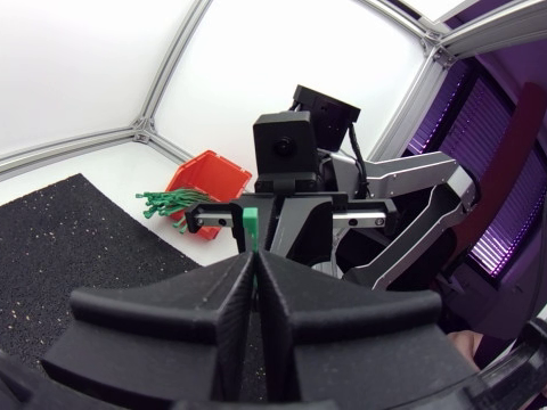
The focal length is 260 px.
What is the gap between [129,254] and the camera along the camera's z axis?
39.4 cm

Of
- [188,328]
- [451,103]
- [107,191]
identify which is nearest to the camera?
[188,328]

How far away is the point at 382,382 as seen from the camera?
33mm

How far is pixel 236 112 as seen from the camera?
746 mm

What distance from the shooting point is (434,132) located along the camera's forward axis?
217.3 cm

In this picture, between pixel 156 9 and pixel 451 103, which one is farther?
pixel 451 103

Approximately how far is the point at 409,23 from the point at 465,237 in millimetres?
1711

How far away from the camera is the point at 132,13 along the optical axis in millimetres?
431

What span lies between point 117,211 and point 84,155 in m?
0.242

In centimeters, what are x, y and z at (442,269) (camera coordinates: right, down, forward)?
(118.5, 46.7, 149.0)

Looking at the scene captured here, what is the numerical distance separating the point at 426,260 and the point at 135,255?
1.373 metres

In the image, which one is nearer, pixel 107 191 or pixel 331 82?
pixel 107 191

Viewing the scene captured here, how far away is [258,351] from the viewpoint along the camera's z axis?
0.378 metres

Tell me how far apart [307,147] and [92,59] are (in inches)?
22.90

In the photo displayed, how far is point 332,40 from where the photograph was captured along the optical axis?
24.62 inches

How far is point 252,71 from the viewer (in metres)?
0.692

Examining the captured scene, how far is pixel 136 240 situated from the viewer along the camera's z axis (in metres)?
0.430

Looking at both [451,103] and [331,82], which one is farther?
[451,103]

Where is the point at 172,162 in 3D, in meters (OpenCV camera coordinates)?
(-0.328, -0.137, 0.787)

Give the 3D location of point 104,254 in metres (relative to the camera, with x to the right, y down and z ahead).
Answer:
(-0.278, 0.088, 0.358)

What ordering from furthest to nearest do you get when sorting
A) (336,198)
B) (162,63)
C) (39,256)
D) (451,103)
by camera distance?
(451,103) → (162,63) → (39,256) → (336,198)

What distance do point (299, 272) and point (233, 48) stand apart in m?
0.784

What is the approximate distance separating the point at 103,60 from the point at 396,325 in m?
0.709
